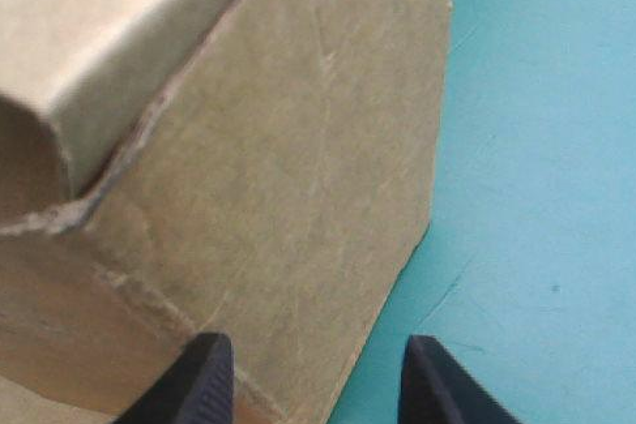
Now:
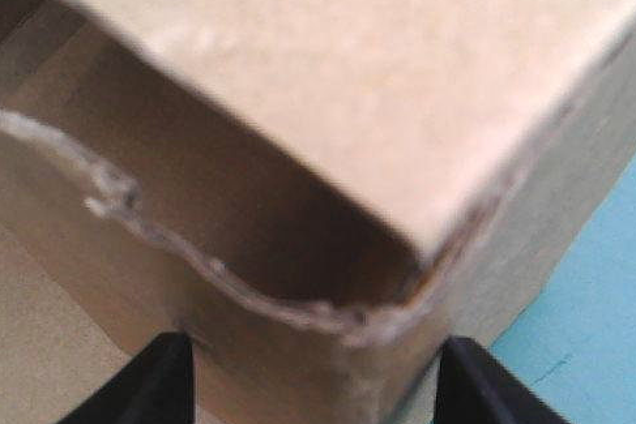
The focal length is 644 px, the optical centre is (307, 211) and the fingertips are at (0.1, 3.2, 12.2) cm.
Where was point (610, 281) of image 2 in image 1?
[483, 205]
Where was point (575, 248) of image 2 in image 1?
[443, 183]
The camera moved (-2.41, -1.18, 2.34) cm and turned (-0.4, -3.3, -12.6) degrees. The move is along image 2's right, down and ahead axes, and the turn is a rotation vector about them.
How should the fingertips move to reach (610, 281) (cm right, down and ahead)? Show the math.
Match in image 1: (483, 205)
Lens distortion: small
Corrected for the turn = (483, 205) rotated by (0.4, 3.3, 12.6) degrees = (521, 244)
Disparity in x = 521 - 610 = -89 px
Pixels from centre = 521 - 307 = 214 px
Depth = (focal length · move right - pixels from centre · move ahead) / disparity = (644 · (-2.41) - 214 · 2.34) / (-89) = (-1552.04 - 500.76) / (-89) = -2052.8 / (-89) = 23.1 cm
Right of the camera = (x - centre x) · depth / focal length = (610 - 307) · 23.1 / 644 = 10.9 cm
Down from the camera = (y - centre y) · depth / focal length = (281 - 211) · 23.1 / 644 = 2.5 cm
From the fingertips = (right, down, depth) - fingertips = (10.9, 2.5, 23.1) - (0.1, 3.2, 12.2) = (10.8, -0.7, 10.9) cm
If I closed now, would that point be between the fingertips? no
